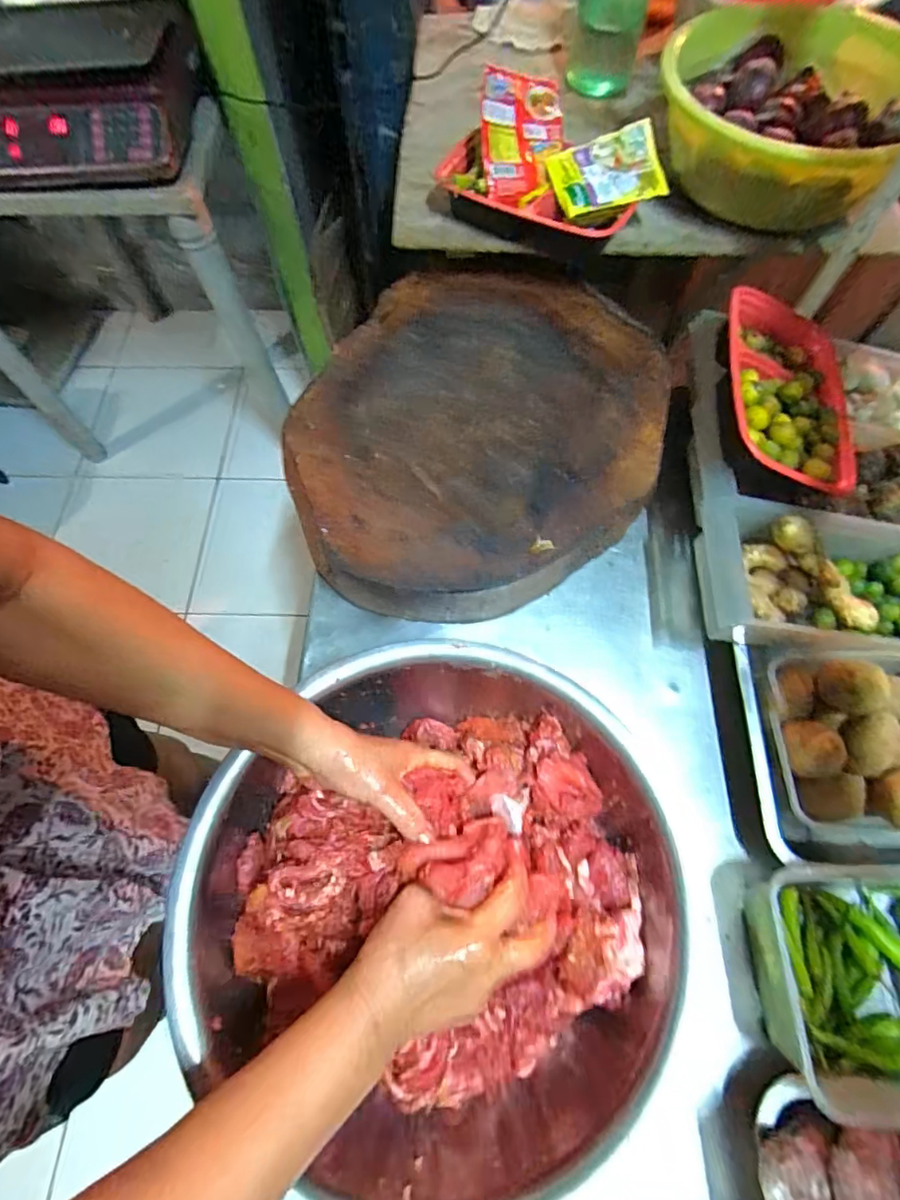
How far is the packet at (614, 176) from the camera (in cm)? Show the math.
Edges: (552, 192), (658, 155)
Real span ≈ 12.2 cm
Apparent span = √((658 - 552)² + (192 - 155)²) = 112 px
Focal length ≈ 540 px
Depth = focal length · real span / apparent span = 540 · 12.2 / 112 = 58.8 cm
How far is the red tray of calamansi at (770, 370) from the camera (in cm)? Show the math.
Edges: (769, 296), (804, 487)
Real span ≈ 19.8 cm
Apparent span = √((804 - 769)² + (487 - 296)²) = 194 px
Depth = focal length · real span / apparent span = 540 · 19.8 / 194 = 55.1 cm
